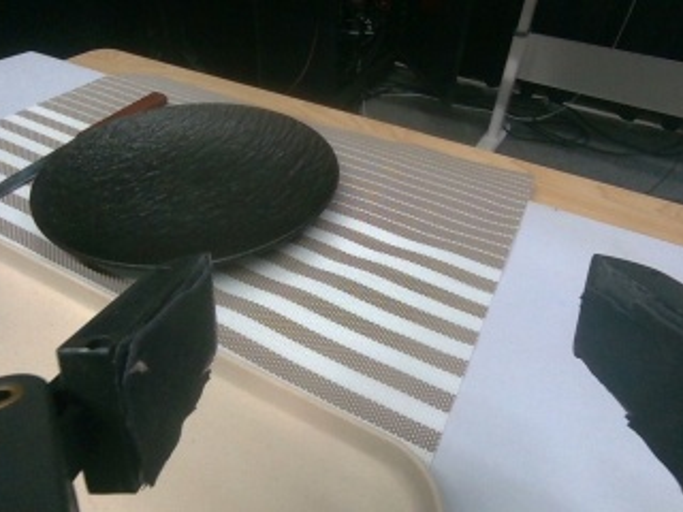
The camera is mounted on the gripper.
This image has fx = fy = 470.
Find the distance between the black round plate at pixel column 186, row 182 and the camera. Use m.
0.349m
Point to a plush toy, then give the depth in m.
I'd need a view that shows the plush toy, and this one doesn't.
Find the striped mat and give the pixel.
column 378, row 278
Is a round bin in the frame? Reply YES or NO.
NO
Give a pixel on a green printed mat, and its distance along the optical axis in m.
I don't see any green printed mat in this image.
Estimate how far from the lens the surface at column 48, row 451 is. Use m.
0.051m
